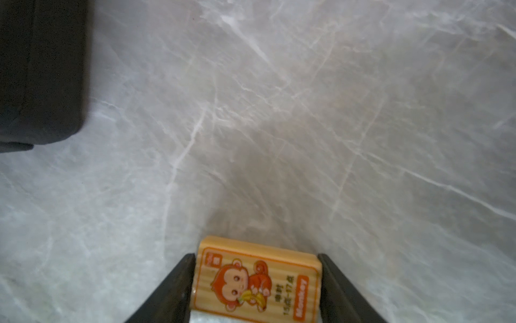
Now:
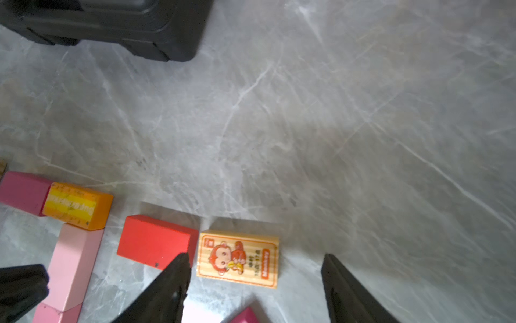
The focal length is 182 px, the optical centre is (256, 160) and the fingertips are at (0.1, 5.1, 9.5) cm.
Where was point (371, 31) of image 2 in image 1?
[324, 30]
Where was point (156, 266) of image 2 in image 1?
out of view
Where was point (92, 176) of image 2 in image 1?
out of view
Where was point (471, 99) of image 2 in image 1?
[463, 91]
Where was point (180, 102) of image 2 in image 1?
[78, 204]
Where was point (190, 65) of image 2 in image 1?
[79, 139]
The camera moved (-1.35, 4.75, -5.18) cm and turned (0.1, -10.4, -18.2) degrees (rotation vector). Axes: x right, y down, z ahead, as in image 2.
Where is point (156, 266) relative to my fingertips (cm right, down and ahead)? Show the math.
Same point in image 1: out of view, so can't triangulate
Depth by eye ≈ 13.9 cm
Right of the camera ≈ -7.7 cm
Down from the camera ≈ 7.5 cm
Offset = (right, down, depth) - fingertips = (-7.7, 7.5, 13.9) - (0.1, 5.1, 9.5) = (-7.8, 2.4, 4.4) cm
Between the fingers? no
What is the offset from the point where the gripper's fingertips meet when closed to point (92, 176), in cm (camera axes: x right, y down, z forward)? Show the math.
Same point in image 1: out of view, so can't triangulate
Depth by eye ≈ 18.1 cm
Right of the camera ≈ -16.4 cm
Down from the camera ≈ 1.4 cm
Offset = (right, down, depth) - fingertips = (-16.4, 1.4, 18.1) - (0.1, 5.1, 9.5) = (-16.5, -3.7, 8.6) cm
Between the fingers? no
